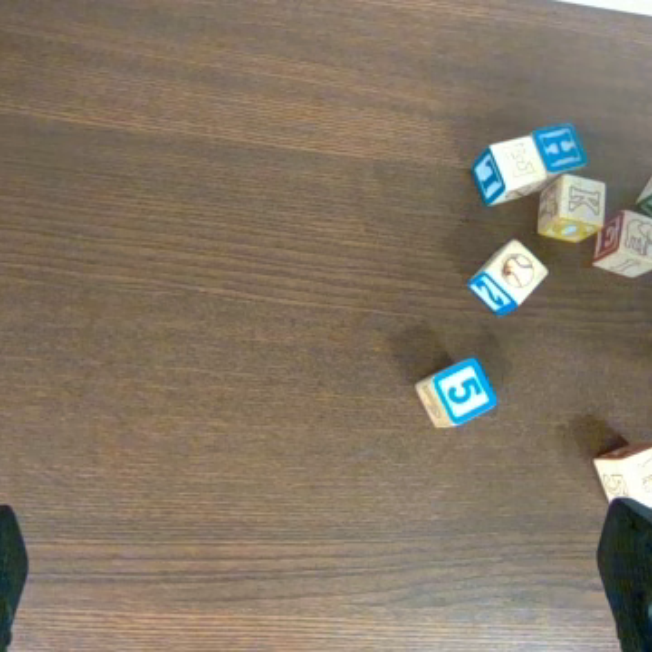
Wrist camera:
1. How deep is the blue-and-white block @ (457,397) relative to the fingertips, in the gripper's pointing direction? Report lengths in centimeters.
20.9
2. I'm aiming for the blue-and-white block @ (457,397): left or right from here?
right
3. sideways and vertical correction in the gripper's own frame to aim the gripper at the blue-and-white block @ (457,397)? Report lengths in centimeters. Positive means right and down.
7.9, 10.9
